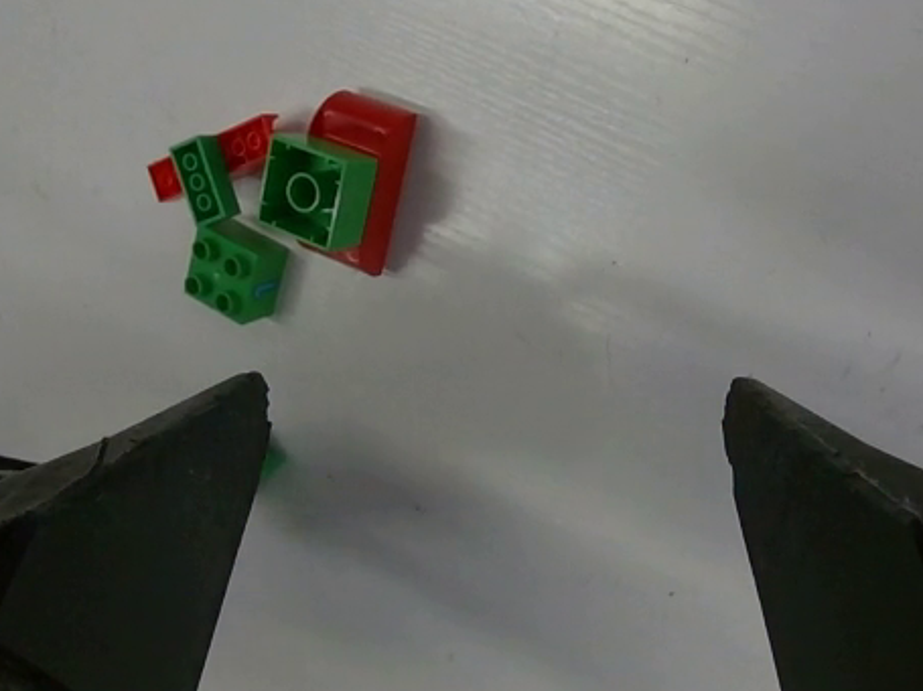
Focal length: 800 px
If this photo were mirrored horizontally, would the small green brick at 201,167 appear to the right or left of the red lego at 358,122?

Right.

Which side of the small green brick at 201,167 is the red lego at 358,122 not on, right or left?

Left.

